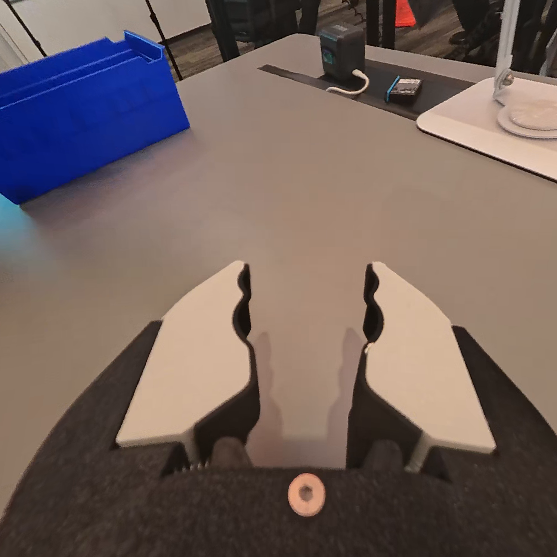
camera depth of the surface at x=133, y=12: 4043 mm
the surface at x=328, y=383 observed depth: 192 mm
the surface at x=511, y=212 distance to camera: 242 mm
